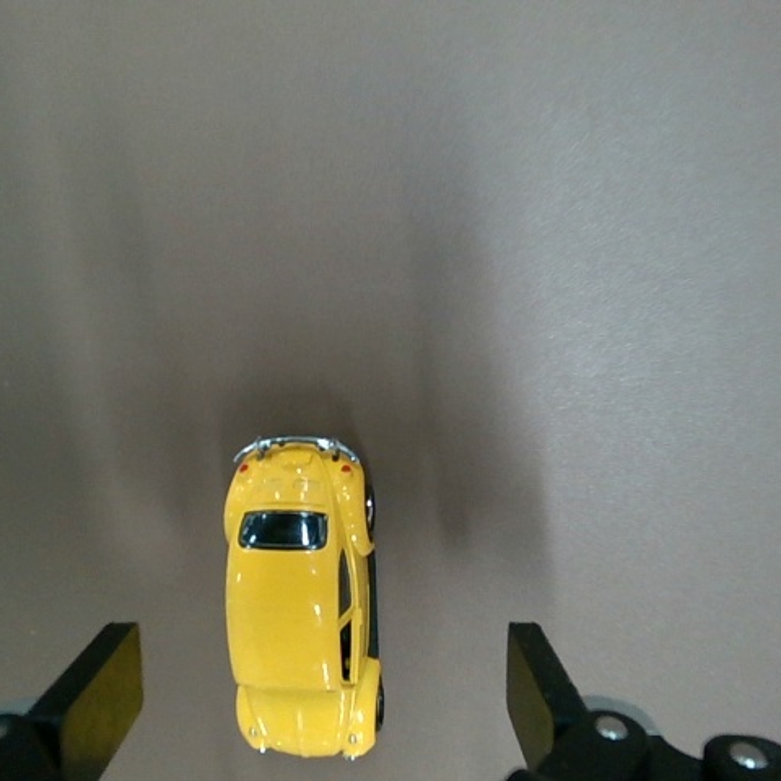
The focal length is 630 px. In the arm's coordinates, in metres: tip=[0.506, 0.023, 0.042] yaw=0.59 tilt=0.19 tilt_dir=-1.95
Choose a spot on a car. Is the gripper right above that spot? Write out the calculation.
Car: pixel (298, 604)
Where the gripper would land: (338, 602)
Error right in the image: about -0.011 m
Error up in the image: about -0.001 m
Image right, in the arm's axes = (cos(yaw), sin(yaw)) = (cos(0.59), sin(0.59)) = (0.831, 0.556)
Image up, in the arm's axes = (-sin(yaw), cos(yaw)) = (-0.556, 0.831)
Move = error right * image right + error up * image up = -0.011 * (0.831, 0.556) + (-0.001) * (-0.556, 0.831) = (-0.009, -0.007) m
Target = tip + move = (0.506, 0.023) + (-0.009, -0.007) = (0.497, 0.016) m
Length of the move = sqrt((-0.009)^2 + (-0.007)^2) = 0.011 m
Lined up (within 0.02 m)? 0.011 < 0.02, so yes
